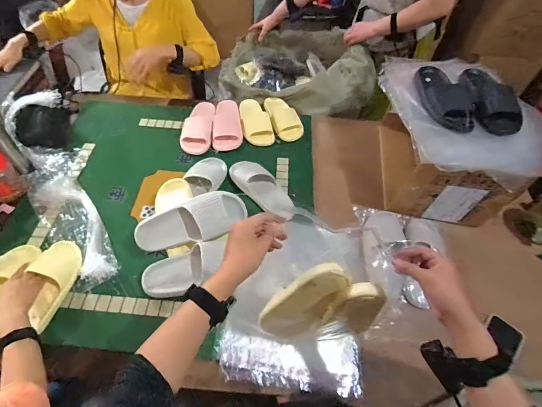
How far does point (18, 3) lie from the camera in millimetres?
1394

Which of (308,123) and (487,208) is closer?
(487,208)

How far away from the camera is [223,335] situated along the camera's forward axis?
703mm

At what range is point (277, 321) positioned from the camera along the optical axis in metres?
0.642

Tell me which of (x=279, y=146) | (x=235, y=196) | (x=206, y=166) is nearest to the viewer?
(x=235, y=196)

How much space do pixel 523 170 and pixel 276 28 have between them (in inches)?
41.51

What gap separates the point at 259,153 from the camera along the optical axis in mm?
1050

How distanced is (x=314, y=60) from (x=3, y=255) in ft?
3.780

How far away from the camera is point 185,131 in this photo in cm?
103.6

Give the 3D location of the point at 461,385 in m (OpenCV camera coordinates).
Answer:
(0.264, 0.253, 0.458)

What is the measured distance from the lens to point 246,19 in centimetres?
205.4

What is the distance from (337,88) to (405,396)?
3.184ft

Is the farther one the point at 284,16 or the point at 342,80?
the point at 284,16

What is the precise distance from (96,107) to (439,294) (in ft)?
3.876

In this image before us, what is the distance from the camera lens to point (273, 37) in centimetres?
134.6

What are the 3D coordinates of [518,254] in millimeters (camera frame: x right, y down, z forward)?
(690, 143, 926)

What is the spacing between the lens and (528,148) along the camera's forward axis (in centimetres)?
103.2

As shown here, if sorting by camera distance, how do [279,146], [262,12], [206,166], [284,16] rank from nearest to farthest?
[206,166] → [279,146] → [284,16] → [262,12]

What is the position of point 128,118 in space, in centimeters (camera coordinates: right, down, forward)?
(-51.1, -30.4, 112.9)

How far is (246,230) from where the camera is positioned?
0.488 m

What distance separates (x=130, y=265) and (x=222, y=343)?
11.97 inches

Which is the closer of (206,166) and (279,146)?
(206,166)

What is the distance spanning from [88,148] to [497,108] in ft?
3.829
